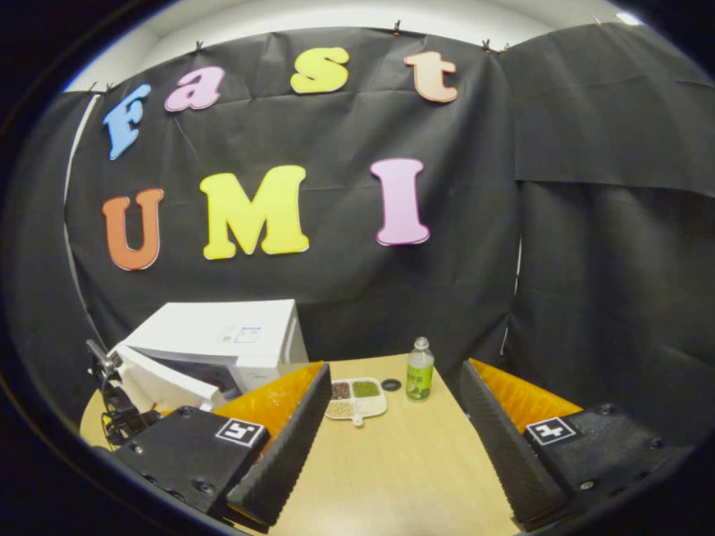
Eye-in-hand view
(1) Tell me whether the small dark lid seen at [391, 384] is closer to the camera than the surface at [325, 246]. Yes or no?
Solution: Yes.
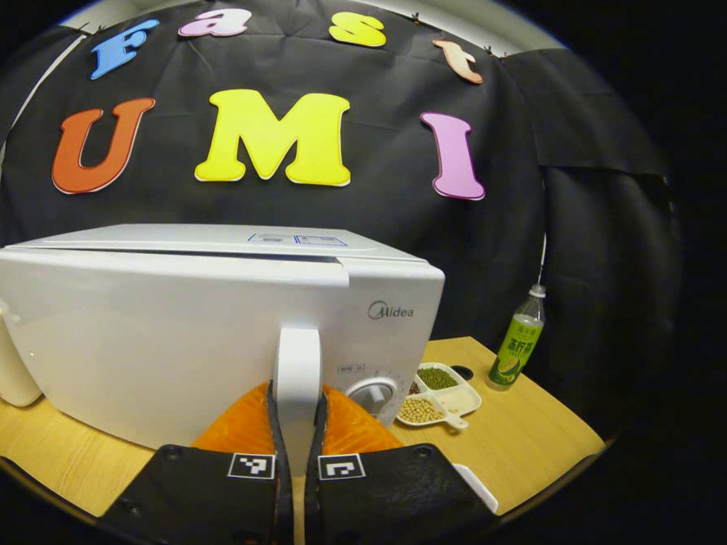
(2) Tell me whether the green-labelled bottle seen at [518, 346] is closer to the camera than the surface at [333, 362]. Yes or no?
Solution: No.
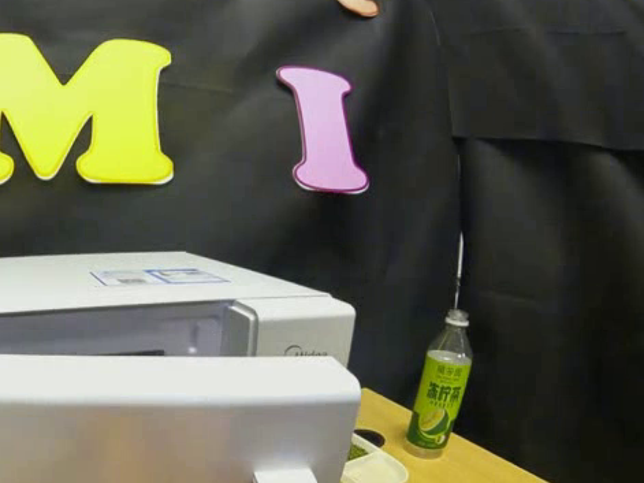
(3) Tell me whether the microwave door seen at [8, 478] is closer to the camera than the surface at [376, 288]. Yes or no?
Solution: Yes.
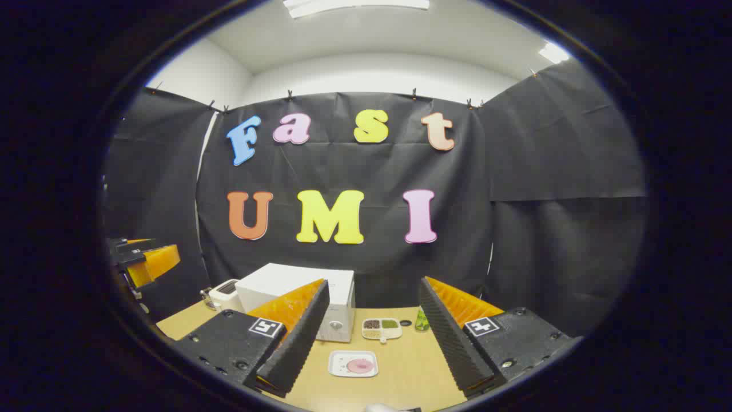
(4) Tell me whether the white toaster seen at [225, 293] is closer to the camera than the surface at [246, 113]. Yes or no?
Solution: Yes.
